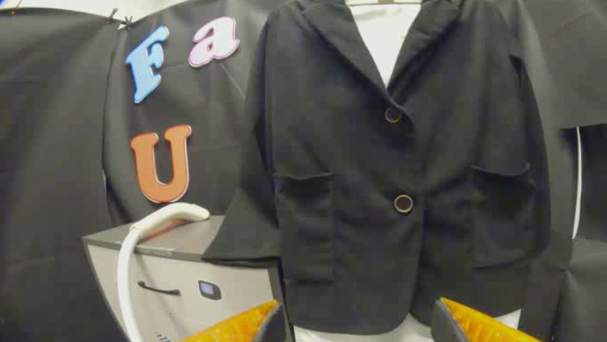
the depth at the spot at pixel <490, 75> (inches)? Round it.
The depth is 13 in.

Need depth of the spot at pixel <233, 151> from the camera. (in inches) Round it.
The spot at pixel <233, 151> sits about 37 in away.

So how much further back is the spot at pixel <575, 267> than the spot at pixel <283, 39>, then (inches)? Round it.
Looks like 6 in.

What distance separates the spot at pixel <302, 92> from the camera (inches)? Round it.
Around 15 in.

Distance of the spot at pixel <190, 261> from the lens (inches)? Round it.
17 in from the camera.

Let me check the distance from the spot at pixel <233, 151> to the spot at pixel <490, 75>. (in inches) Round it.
About 31 in apart.

